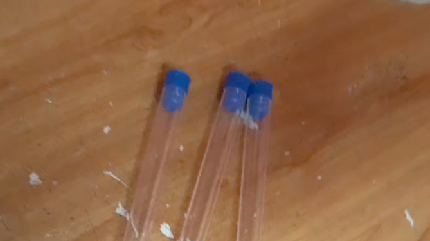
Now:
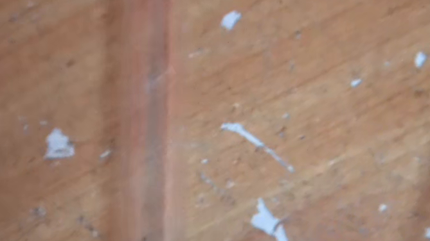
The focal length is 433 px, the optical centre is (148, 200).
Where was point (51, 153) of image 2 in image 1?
[31, 182]
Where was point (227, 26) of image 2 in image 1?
[105, 132]
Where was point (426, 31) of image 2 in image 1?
[184, 137]
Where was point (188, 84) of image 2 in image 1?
[89, 155]
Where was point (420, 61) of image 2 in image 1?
[181, 148]
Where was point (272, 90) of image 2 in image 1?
[123, 158]
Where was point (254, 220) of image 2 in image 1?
[117, 210]
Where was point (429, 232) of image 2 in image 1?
[185, 215]
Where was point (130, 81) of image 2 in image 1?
[65, 153]
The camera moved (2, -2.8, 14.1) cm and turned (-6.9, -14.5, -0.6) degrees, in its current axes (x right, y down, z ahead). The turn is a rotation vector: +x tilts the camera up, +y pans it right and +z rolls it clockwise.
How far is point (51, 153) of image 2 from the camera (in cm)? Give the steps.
Same point in image 1: (31, 182)
Lens distortion: small
Without the rotation = (31, 182) rotated by (6.9, 14.5, 0.6) degrees = (143, 130)
Shift in x = 143 - 51 = 92 px
Pixels from centre = 143 - 148 = -5 px
Depth = (focal length · move right - pixels from centre · move ahead) / shift = (433 · 2 - (-5) · 14.1) / 92 = (866 - (-70.5)) / 92 = 936.5 / 92 = 10.2 cm
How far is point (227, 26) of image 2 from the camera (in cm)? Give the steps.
Same point in image 1: (105, 132)
Lens distortion: small, but non-square pixels can throw off triangulation
Estimated depth ≈ 10.4 cm
